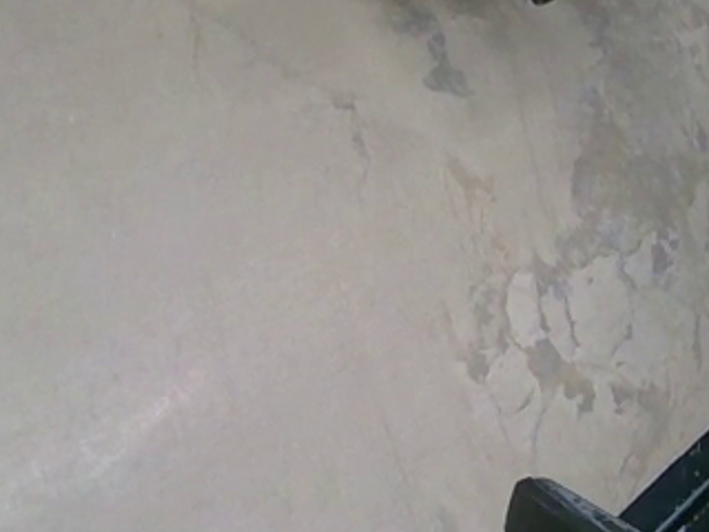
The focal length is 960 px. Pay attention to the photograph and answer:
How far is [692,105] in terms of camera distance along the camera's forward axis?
0.67m

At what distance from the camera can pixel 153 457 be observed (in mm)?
383

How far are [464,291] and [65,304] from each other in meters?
0.21

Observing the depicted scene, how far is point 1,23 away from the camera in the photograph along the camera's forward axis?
42.1cm

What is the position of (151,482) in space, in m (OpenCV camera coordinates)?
(-0.083, 0.088, 0.378)

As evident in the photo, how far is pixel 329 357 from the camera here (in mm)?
446

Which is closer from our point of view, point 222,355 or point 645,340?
point 222,355

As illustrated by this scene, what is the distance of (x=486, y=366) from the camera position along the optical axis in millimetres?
493

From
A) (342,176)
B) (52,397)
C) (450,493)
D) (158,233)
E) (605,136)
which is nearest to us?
(52,397)

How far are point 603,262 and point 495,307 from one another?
3.65 inches

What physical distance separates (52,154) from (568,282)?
29.1 centimetres

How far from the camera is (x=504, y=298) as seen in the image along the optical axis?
517 millimetres

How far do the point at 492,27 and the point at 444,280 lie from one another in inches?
7.15

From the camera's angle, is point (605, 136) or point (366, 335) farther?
point (605, 136)

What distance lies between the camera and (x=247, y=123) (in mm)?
472

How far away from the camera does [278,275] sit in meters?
0.45

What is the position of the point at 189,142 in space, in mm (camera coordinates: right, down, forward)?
(-78, -57, 450)

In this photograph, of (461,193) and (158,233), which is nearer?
(158,233)

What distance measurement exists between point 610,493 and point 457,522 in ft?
0.33

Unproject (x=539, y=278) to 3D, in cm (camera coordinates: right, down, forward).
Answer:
(10.0, 0.8, 53.6)

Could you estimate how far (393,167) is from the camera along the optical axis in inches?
20.12

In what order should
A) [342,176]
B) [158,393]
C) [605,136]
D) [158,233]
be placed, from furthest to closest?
1. [605,136]
2. [342,176]
3. [158,233]
4. [158,393]

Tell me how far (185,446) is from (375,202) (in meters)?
0.17
